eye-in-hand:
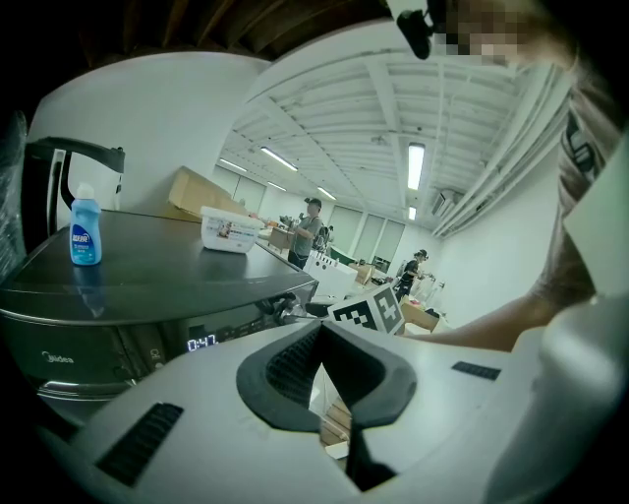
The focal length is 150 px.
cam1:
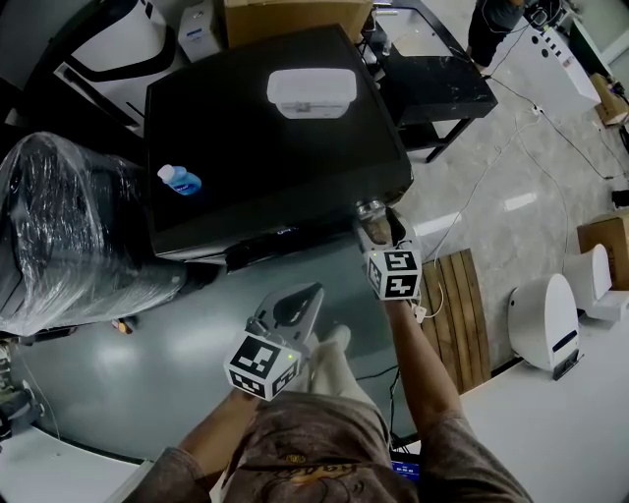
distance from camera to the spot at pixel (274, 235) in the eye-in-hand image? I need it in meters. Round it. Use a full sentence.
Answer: The spot at pixel (274, 235) in the eye-in-hand image appears at a camera distance of 5.1 m.
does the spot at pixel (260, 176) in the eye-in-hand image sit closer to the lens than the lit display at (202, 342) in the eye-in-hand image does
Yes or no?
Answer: No.
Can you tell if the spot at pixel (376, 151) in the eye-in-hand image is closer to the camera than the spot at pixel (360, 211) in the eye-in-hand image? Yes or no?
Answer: Yes.
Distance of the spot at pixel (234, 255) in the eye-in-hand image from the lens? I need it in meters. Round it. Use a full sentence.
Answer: The spot at pixel (234, 255) in the eye-in-hand image appears at a camera distance of 0.4 m.
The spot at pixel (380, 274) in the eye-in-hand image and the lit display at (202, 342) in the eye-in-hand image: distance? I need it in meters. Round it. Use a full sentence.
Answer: As the crow flies, the spot at pixel (380, 274) in the eye-in-hand image to the lit display at (202, 342) in the eye-in-hand image is 5.0 m.
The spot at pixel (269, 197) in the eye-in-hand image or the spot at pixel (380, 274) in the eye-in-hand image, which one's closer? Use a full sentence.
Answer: Between the spot at pixel (269, 197) in the eye-in-hand image and the spot at pixel (380, 274) in the eye-in-hand image, the nearer to the camera turns out to be the spot at pixel (380, 274) in the eye-in-hand image.
